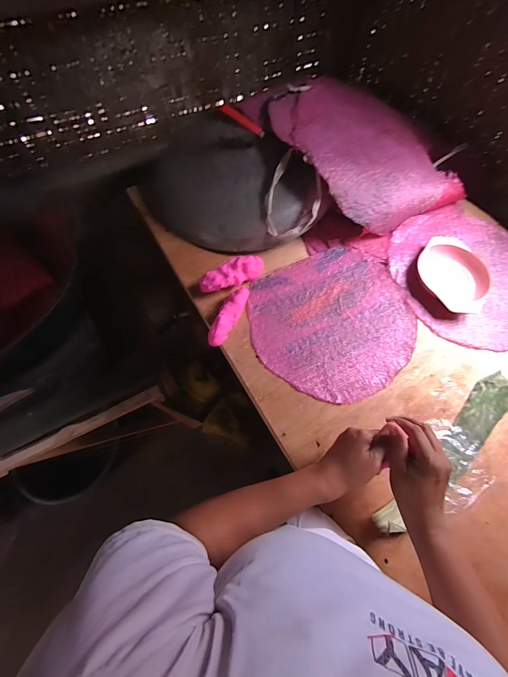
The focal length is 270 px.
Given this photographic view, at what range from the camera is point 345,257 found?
24.38 inches

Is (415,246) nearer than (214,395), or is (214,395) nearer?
(415,246)

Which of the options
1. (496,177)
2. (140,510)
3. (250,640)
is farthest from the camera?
(140,510)

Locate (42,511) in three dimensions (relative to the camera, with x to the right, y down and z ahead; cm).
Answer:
(-95.1, 78.1, 123.4)

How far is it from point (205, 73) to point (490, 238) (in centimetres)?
96.1

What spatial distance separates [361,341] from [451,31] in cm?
86.7

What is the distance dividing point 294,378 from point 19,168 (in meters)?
1.044

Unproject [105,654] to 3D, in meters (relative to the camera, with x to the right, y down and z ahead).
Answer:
(-0.074, 0.156, 0.136)

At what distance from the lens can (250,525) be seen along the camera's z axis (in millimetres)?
333

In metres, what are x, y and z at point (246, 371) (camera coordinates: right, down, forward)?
(-0.014, 0.062, 0.509)

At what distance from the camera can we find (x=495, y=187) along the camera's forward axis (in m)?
0.769

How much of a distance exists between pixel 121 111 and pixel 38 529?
1713 millimetres

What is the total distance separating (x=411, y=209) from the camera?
0.626m

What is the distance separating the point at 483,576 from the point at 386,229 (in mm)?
642

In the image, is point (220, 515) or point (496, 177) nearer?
point (220, 515)

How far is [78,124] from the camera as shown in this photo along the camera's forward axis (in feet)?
2.680

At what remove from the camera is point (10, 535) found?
3.827 feet

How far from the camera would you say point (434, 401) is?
49.9 centimetres

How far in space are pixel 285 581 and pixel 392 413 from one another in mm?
354

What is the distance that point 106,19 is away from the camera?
27.13 inches

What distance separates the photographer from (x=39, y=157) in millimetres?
835

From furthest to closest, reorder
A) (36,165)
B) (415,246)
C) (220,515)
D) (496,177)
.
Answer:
(36,165) → (496,177) → (415,246) → (220,515)

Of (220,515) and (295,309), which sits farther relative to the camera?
(295,309)
